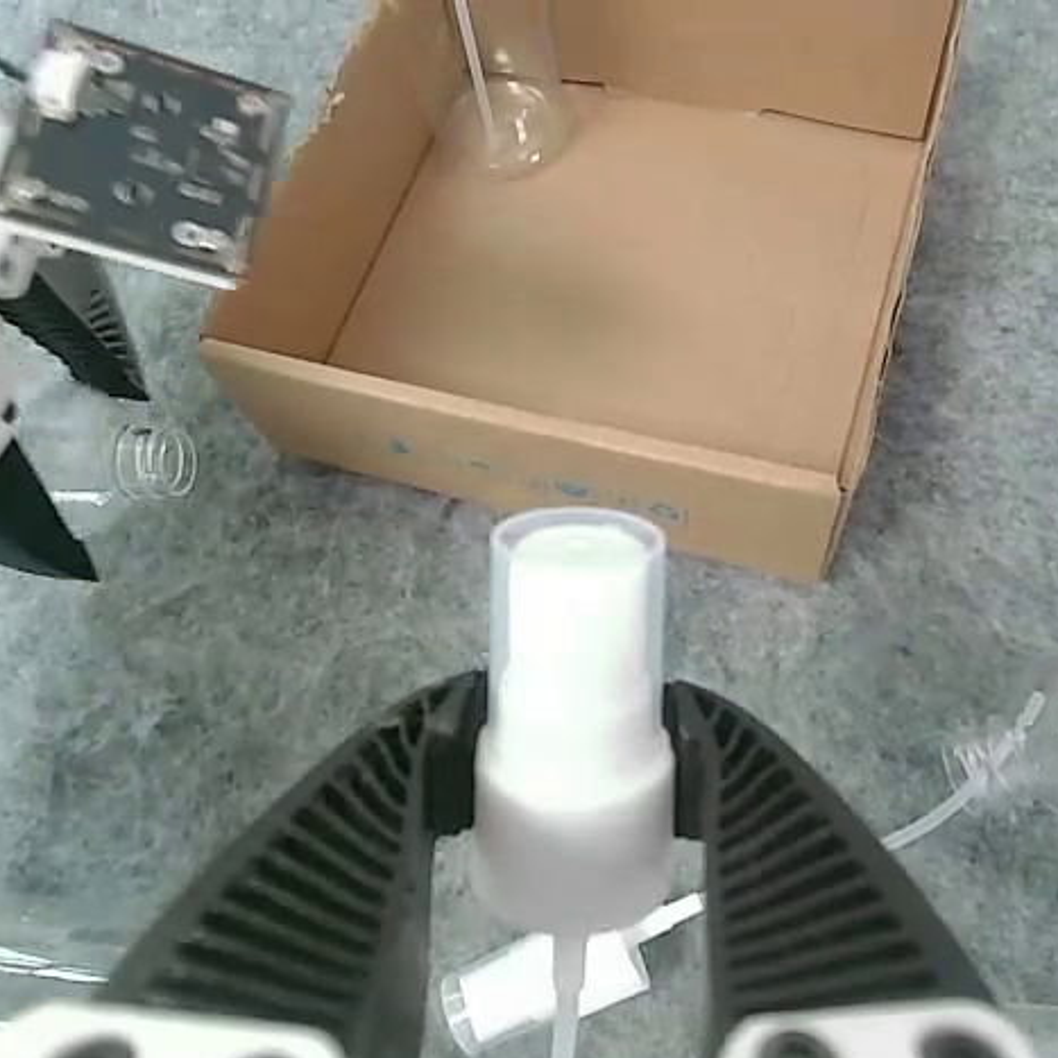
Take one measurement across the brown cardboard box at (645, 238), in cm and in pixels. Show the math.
Real span ≈ 20.0 cm
Endpoints: (295, 162), (899, 294)
Span in the image = √((899 − 295)² + (294 − 162)²) = 618 px
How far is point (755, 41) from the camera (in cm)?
37.4
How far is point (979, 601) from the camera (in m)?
0.315
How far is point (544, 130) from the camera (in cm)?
39.6
